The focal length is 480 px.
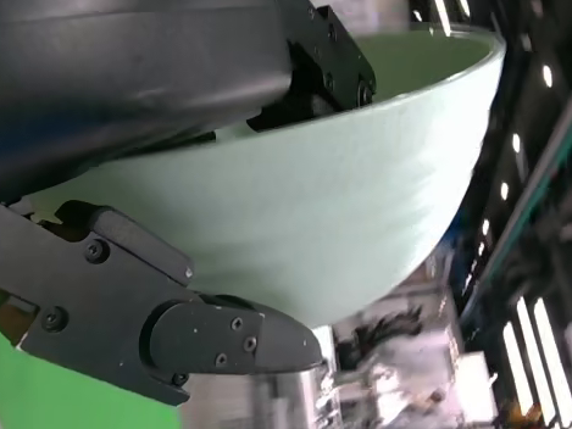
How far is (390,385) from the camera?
1539 millimetres

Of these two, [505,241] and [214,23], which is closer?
[214,23]

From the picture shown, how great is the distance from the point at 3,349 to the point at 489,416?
5790mm

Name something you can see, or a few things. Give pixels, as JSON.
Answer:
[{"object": "bowl", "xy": [355, 190]}]

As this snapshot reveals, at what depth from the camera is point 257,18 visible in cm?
9.4

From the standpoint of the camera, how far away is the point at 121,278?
0.330ft

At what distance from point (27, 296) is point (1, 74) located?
0.135 feet

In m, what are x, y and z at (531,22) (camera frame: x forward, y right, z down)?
(4.283, 2.224, -1.743)

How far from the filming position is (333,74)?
0.139 metres

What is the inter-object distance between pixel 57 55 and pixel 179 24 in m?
0.022

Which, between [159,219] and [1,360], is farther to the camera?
[1,360]

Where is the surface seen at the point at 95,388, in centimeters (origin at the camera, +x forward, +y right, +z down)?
(54.3, -21.6, 19.7)

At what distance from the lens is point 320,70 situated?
0.433 ft

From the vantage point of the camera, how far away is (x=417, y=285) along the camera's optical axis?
5962 mm

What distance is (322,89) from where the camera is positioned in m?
0.136

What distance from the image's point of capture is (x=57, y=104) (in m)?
0.069

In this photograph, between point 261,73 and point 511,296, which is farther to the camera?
point 511,296

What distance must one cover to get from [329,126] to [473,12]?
5.711 metres
